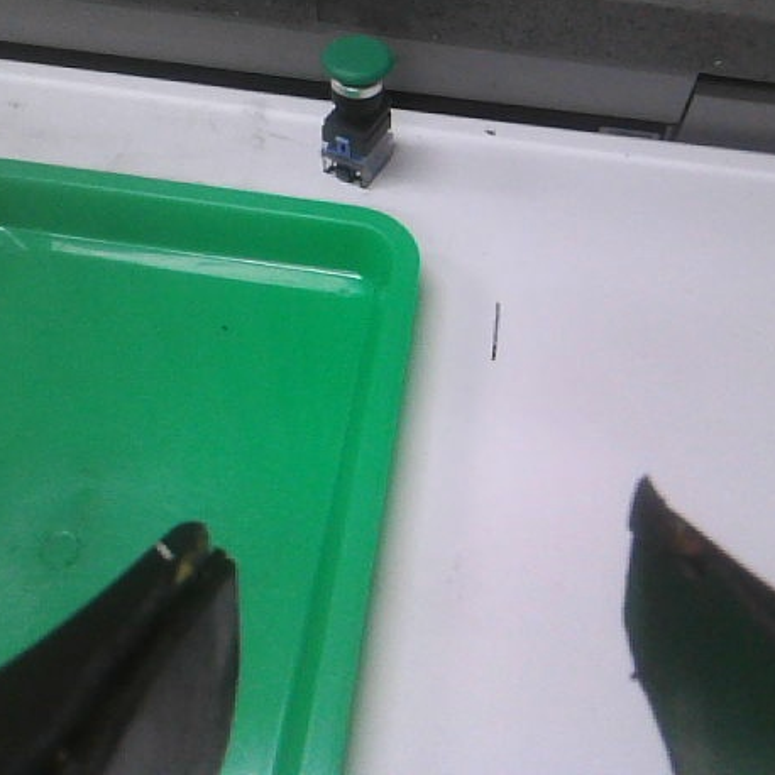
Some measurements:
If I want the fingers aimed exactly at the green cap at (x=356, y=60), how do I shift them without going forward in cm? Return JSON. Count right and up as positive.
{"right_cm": -3.4, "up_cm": 5.9}

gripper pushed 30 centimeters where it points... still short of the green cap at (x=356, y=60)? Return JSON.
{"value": true}

